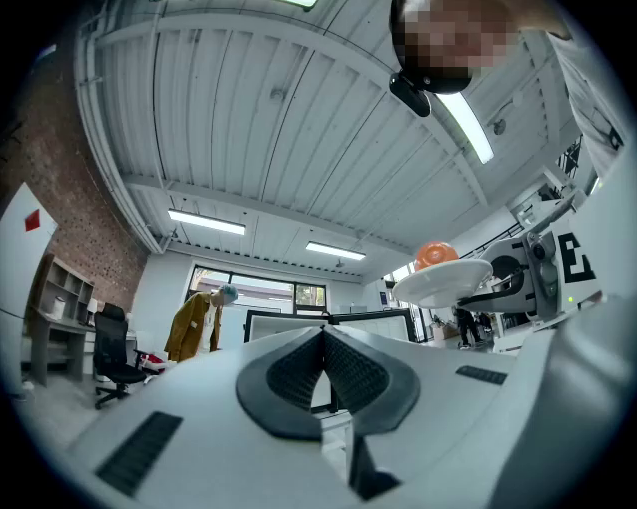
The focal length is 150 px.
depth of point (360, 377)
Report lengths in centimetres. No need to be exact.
7 centimetres
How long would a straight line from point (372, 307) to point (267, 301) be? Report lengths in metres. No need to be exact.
3.26 metres
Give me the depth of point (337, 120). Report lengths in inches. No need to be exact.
47 inches
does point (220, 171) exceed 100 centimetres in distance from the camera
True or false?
True
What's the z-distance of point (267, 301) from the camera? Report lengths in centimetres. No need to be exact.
353 centimetres
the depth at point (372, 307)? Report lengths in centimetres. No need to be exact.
463 centimetres
